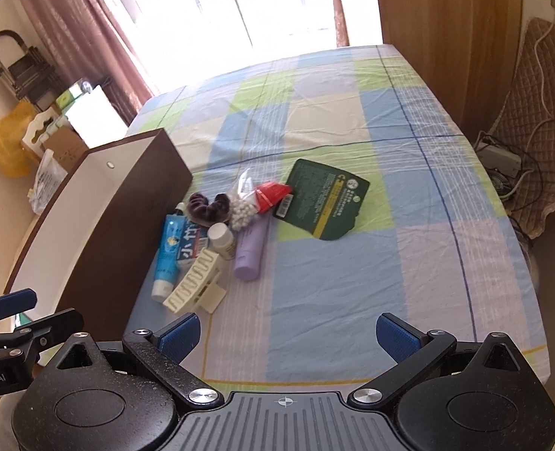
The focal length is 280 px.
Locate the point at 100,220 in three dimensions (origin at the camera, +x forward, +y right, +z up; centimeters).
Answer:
(30.3, -22.2, 1.0)

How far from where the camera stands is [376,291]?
0.283m

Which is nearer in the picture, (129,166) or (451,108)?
(129,166)

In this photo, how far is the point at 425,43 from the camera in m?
0.621

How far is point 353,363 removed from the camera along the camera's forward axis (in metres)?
0.245

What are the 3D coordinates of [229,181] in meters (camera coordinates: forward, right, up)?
(0.455, -0.080, 0.072)

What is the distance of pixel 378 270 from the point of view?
0.297 m

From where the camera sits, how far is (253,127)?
1.741 feet

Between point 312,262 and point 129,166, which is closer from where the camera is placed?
point 312,262

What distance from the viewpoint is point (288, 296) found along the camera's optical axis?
1.015 ft

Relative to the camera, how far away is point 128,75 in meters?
1.397

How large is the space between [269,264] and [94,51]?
2033 millimetres

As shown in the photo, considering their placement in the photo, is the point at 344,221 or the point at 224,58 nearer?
the point at 344,221

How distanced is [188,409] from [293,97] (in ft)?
1.977

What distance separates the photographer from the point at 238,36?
1519mm

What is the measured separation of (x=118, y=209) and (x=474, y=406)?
1.284 ft

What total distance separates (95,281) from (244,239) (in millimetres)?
202

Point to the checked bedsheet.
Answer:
(361, 251)
